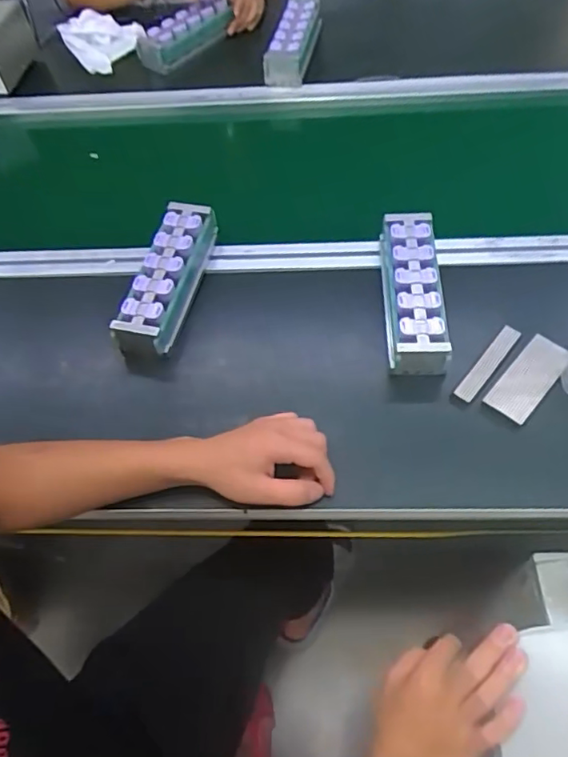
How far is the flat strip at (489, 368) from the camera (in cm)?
58.2
